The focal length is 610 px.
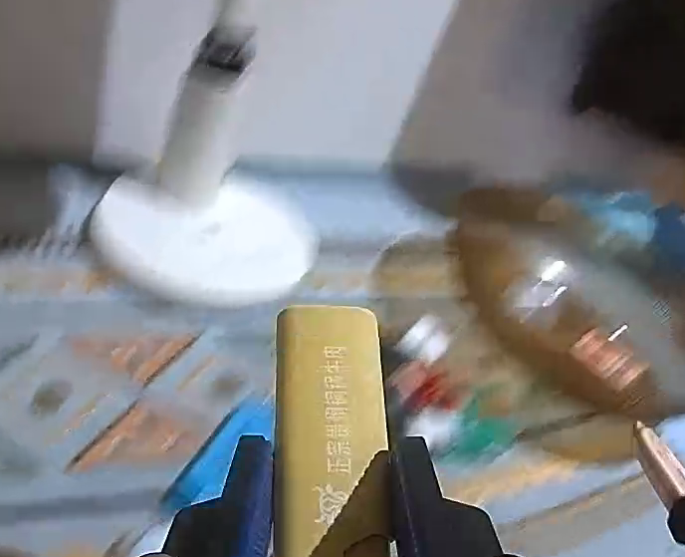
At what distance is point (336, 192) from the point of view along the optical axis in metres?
0.56

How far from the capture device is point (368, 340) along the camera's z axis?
0.450ft

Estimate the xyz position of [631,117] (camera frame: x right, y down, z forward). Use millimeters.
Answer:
(278, -156, 529)

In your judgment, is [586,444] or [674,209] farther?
[674,209]

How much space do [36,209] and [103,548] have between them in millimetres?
265

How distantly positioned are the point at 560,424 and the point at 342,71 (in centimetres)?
33.4

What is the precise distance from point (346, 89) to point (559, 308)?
273 millimetres

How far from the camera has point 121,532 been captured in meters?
0.24

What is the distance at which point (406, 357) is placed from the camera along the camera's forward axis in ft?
1.18

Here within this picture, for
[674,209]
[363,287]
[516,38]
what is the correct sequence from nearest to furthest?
[363,287], [516,38], [674,209]

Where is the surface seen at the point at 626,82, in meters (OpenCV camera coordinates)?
(0.260, -0.181, 0.499)

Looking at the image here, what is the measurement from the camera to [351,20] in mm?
478

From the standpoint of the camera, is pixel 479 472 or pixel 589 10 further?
pixel 589 10

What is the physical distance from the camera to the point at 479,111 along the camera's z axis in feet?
1.94

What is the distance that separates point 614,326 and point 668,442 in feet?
0.49

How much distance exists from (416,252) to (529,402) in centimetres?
17.7

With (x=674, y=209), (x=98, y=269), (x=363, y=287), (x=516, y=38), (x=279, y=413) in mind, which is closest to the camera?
(x=279, y=413)

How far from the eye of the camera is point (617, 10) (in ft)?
1.48

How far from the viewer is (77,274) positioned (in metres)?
0.36

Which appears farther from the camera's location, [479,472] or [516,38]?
[516,38]

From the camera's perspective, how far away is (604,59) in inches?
18.64

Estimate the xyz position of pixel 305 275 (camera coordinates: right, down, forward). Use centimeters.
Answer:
(-2.7, -0.2, 44.9)

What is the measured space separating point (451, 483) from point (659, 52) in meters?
0.43
